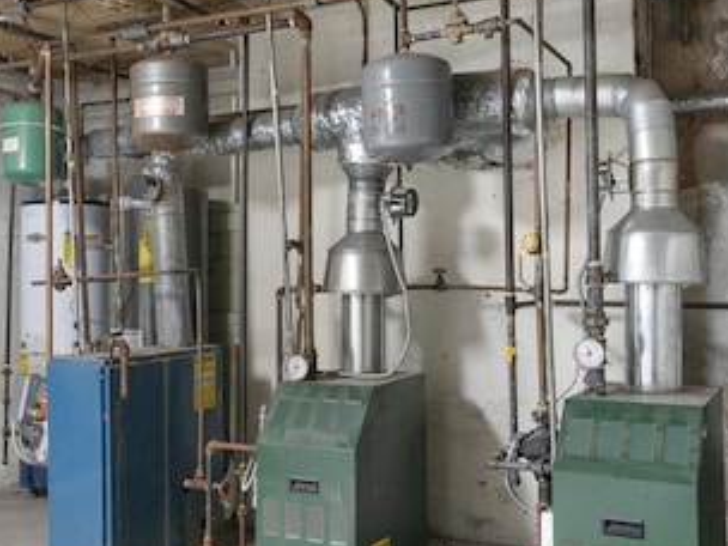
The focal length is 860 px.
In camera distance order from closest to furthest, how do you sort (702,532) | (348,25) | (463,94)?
(702,532) → (463,94) → (348,25)

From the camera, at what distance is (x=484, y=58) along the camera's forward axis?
12.0ft

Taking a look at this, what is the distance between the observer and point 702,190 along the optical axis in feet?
12.3

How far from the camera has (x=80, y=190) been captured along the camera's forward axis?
358 cm

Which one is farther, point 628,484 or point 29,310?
point 29,310

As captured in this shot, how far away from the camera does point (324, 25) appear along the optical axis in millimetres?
3968

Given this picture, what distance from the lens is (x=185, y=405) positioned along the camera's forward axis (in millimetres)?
3482

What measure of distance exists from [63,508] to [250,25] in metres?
2.10

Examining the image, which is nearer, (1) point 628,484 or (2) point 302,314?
(1) point 628,484

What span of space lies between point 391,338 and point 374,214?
73cm

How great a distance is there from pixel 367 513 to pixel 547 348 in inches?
32.7

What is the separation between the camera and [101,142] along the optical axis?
420cm

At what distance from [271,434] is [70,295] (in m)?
1.87

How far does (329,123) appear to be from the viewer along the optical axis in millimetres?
3463

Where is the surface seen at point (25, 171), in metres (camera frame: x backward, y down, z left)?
(-3.73, -0.46, 1.52)

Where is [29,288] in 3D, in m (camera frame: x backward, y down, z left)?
(-4.45, 0.08, 1.79)

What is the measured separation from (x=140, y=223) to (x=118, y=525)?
6.40ft

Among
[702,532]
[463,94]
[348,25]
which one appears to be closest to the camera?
[702,532]

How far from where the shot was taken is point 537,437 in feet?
9.10

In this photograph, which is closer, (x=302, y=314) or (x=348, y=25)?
(x=302, y=314)

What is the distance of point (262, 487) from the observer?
3.00 meters

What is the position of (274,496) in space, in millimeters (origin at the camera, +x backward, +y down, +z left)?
(-2976, 784, 318)

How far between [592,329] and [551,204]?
900 millimetres
